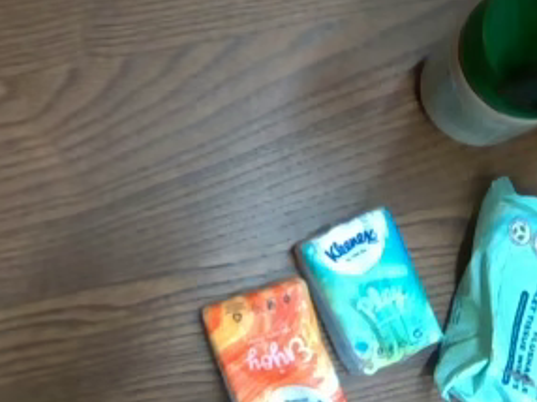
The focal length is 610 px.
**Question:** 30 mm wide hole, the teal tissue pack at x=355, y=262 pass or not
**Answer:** no

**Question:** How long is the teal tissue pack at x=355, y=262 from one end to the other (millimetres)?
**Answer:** 73 mm

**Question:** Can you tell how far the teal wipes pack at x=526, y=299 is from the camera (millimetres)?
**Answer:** 314 mm

